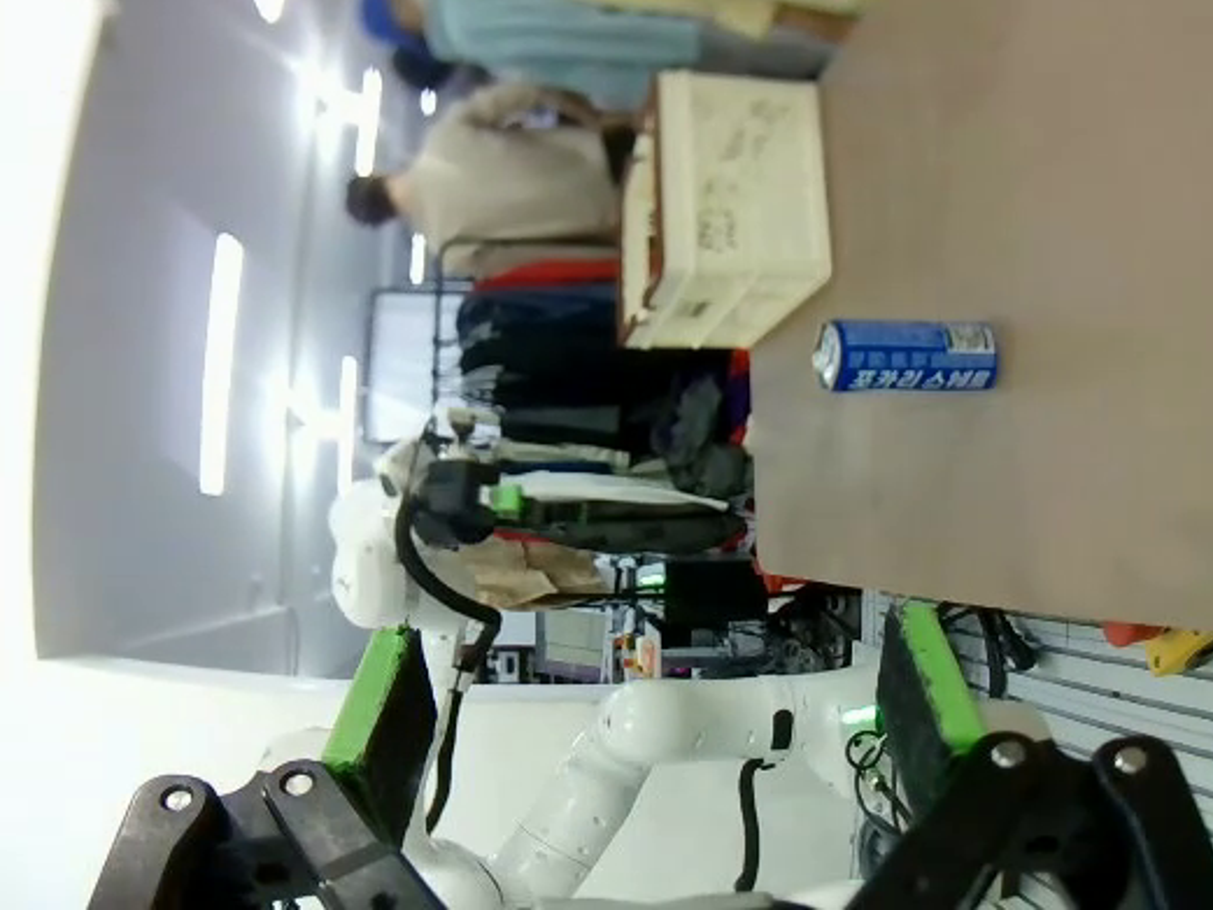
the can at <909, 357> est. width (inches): 2.0
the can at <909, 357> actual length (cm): 13.7
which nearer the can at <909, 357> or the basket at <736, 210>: can
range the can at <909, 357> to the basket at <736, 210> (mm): 385
